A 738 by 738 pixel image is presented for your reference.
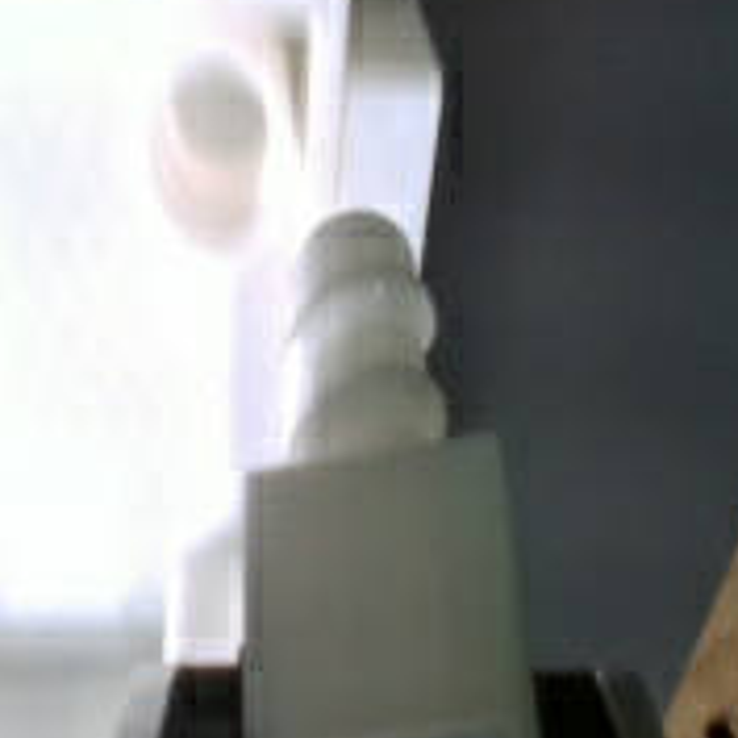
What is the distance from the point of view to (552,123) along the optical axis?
0.182m

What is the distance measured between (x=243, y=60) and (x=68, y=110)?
0.042 m

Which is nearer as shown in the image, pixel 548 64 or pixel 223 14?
pixel 223 14

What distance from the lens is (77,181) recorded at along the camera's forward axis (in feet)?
0.527

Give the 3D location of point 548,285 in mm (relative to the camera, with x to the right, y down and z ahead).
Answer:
(54, -14, 202)

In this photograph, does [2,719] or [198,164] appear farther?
[2,719]

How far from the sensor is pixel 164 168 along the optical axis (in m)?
0.163

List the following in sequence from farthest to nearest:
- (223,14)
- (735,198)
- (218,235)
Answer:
(735,198), (218,235), (223,14)

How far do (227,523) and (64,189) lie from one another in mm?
78

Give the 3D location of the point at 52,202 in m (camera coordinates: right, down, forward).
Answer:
(-0.079, -0.024, 0.162)

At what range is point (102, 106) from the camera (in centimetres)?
15.5

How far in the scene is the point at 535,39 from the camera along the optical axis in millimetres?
172

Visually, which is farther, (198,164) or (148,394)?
(148,394)

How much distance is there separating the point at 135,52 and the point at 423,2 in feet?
0.228

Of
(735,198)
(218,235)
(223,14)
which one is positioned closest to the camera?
(223,14)

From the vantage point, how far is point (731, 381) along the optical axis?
22.9cm

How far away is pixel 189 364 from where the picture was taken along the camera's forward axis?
0.610ft

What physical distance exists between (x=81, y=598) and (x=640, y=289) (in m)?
0.187

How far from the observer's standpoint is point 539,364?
21.2 centimetres

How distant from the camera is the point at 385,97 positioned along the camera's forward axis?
0.484ft

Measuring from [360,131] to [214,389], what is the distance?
69 mm

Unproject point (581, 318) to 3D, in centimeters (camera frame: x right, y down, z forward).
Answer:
(6.6, -0.9, 20.9)

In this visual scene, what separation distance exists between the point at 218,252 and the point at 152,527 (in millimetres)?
63
